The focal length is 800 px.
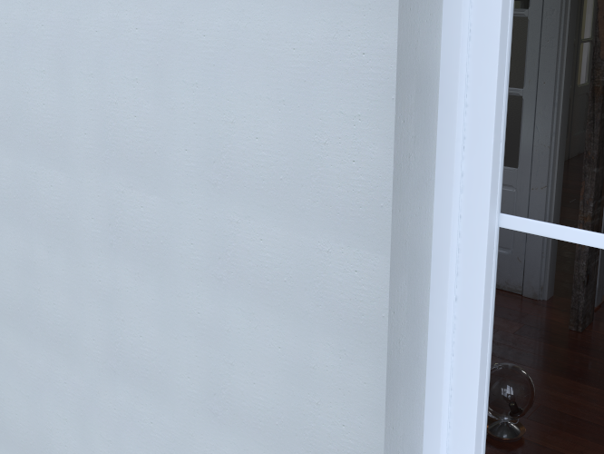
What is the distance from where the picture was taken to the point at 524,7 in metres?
4.20

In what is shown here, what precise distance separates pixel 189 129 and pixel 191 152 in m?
0.05

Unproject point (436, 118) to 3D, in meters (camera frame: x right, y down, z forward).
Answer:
(0.21, -0.17, 1.26)

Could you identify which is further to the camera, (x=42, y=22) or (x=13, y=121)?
(x=13, y=121)

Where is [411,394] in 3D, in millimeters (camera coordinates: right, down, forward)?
(184, 279, 1366)

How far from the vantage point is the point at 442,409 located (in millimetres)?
1393

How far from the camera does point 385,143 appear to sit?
59.0 inches

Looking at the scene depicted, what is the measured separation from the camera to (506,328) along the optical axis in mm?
4202

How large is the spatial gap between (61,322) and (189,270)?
61 cm

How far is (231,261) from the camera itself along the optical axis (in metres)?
1.84

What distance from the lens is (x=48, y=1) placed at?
2053 millimetres

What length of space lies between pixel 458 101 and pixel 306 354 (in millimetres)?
742

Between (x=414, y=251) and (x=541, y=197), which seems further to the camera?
(x=541, y=197)

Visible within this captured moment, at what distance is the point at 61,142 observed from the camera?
7.07 ft

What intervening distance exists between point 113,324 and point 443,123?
4.10 feet

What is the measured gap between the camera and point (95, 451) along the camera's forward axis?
238 cm

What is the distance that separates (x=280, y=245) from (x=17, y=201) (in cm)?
100

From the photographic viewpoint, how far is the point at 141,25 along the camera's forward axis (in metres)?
1.85

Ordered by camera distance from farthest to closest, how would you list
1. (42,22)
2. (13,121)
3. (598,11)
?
(598,11)
(13,121)
(42,22)

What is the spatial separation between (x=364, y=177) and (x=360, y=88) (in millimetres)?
173

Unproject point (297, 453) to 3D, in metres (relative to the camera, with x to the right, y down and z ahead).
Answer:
(-0.01, 0.50, 1.85)

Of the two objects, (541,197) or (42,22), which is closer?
(42,22)

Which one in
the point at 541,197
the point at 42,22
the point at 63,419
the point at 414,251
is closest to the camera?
the point at 414,251
